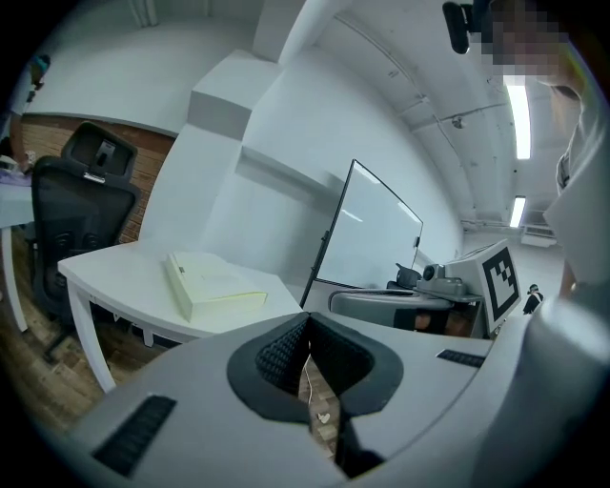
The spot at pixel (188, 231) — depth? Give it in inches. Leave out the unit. 26.7
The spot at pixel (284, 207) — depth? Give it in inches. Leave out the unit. 42.2
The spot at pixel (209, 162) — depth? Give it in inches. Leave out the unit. 26.6
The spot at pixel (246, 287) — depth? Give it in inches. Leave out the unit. 16.5
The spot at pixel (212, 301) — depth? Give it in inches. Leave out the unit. 11.3
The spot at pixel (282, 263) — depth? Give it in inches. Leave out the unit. 43.9
